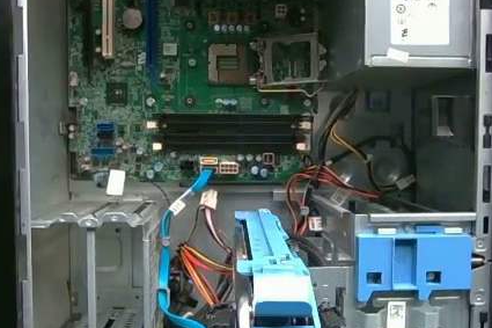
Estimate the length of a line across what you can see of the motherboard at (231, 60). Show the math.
Physical span ≈ 24.8 cm
Edges: (69, 58), (322, 62)
Span in pixels = √((322 − 69)² + (62 − 58)²) = 253 px
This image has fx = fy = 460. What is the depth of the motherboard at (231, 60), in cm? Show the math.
Depth = focal length × physical span / span in pixels = 460 × 24.8 / 253 = 45.1 cm
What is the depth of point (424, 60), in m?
0.326
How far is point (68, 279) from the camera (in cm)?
46.3
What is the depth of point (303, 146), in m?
0.445
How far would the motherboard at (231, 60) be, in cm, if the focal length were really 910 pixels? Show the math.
Depth = focal length × physical span / span in pixels = 910 × 24.8 / 253 = 89.2 cm
